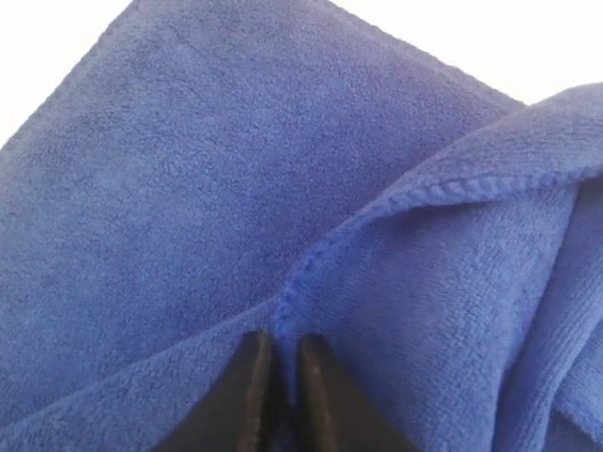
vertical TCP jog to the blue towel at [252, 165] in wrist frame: up: 3.5 cm
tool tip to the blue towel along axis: 6.2 cm
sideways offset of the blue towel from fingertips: left: 0.8 cm
